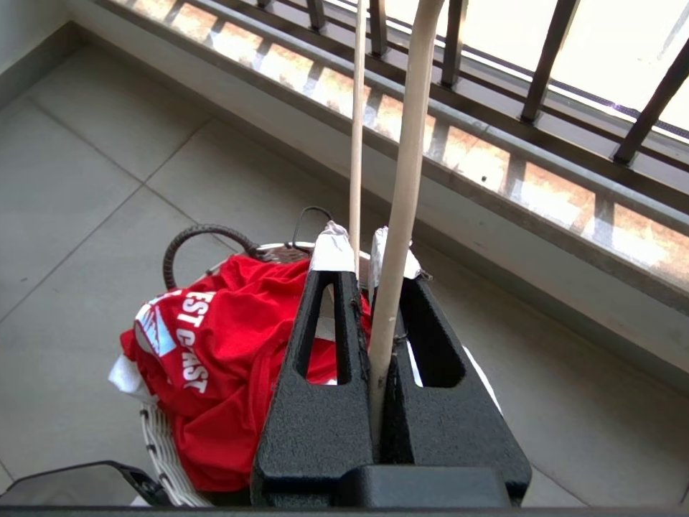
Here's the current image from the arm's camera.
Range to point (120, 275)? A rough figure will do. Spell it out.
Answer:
nine hundred eighty-nine millimetres
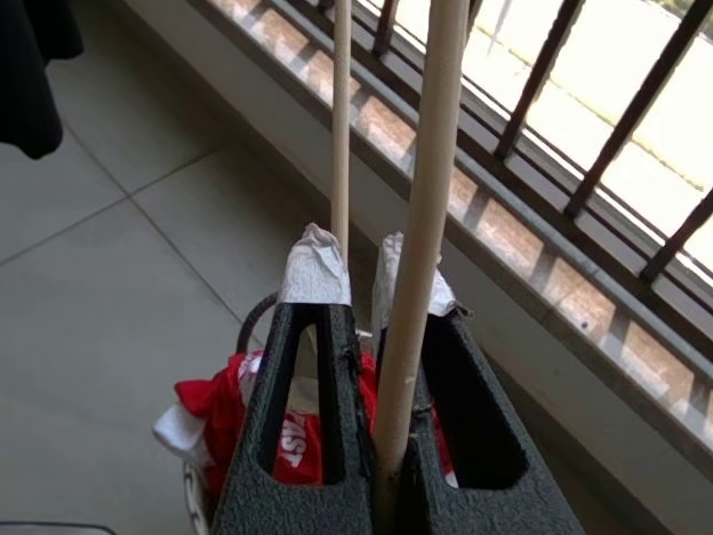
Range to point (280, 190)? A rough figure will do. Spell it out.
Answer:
one thousand three hundred sixty-two millimetres
